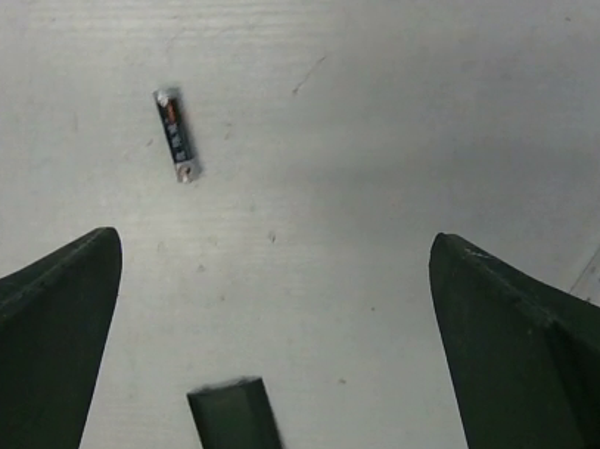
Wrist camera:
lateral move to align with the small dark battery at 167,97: 4.9 cm left
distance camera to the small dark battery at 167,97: 25.6 cm
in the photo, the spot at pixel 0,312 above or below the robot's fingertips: below
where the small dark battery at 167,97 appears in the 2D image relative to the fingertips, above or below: above
